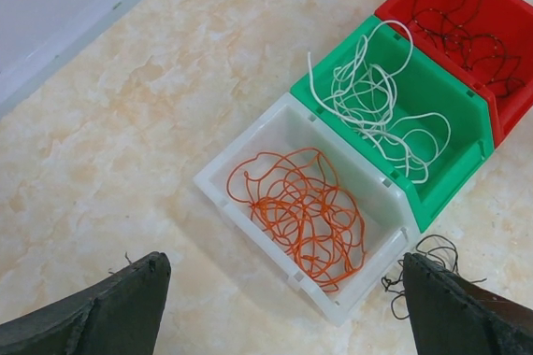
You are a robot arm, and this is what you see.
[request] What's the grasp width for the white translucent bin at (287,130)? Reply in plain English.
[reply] The physical width of the white translucent bin at (287,130) comes out to 0.119 meters.
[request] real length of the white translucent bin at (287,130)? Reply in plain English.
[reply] The physical length of the white translucent bin at (287,130) comes to roughly 0.181 meters.
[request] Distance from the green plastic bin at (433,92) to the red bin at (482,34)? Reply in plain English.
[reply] The real-world distance between the red bin at (482,34) and the green plastic bin at (433,92) is approximately 0.123 meters.
